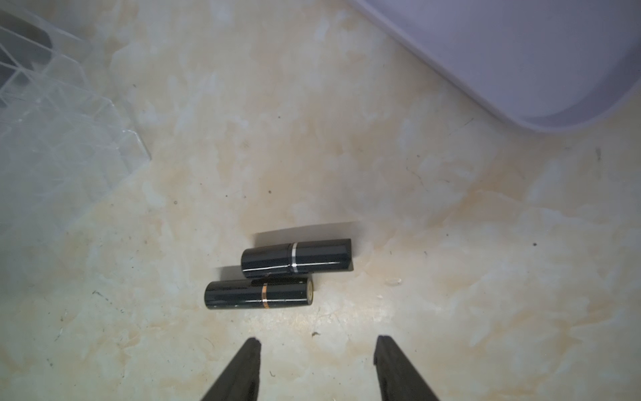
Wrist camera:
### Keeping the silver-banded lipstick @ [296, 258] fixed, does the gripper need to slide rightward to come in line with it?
No

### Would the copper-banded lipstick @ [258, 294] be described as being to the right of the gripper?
No

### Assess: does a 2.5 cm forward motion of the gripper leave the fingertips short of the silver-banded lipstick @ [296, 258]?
Yes

